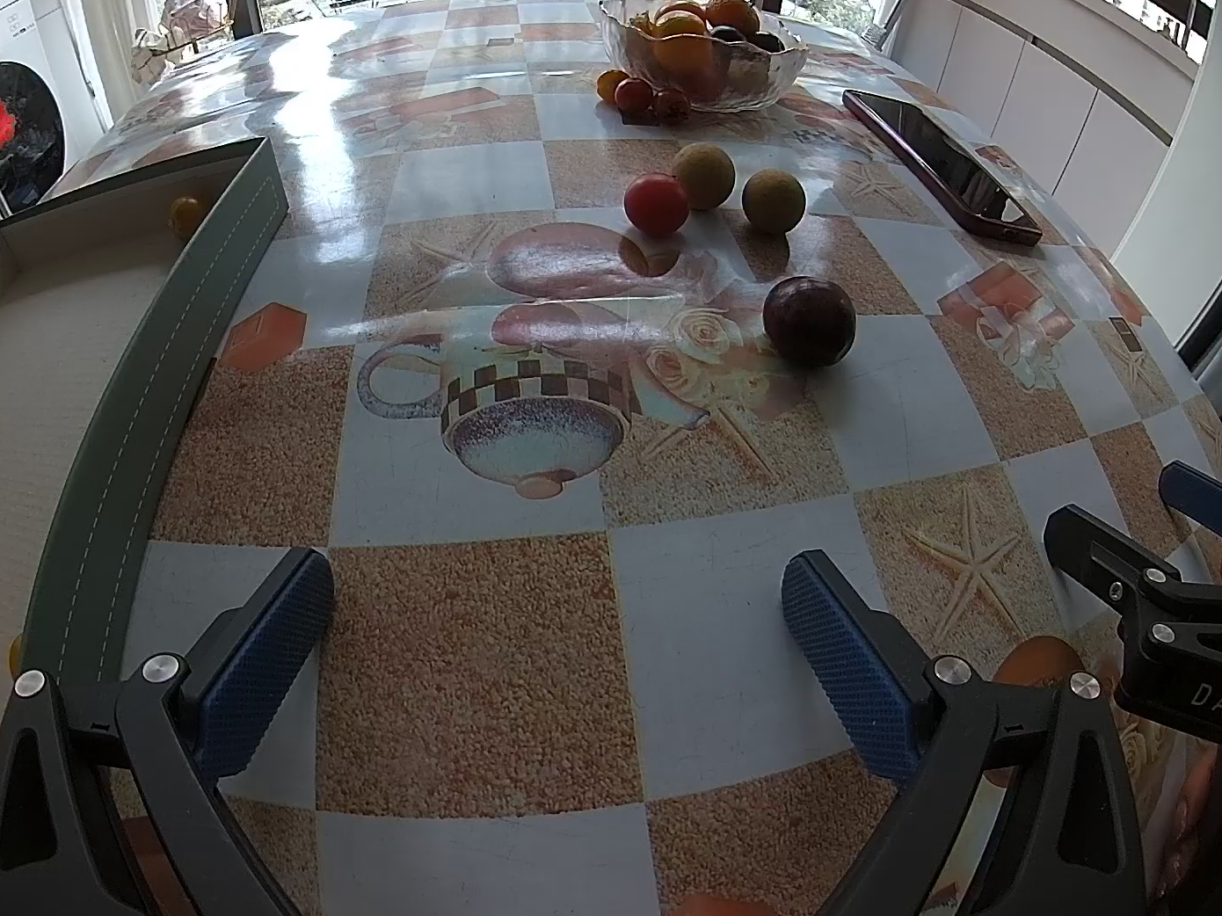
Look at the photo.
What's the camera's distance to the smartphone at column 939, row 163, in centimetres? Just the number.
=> 23.8
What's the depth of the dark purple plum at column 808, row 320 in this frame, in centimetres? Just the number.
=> 13.5
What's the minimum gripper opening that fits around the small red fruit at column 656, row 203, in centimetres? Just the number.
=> 2.3
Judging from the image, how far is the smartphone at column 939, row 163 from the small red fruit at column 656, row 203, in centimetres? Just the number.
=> 21.5
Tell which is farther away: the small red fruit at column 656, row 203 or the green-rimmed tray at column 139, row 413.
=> small red fruit
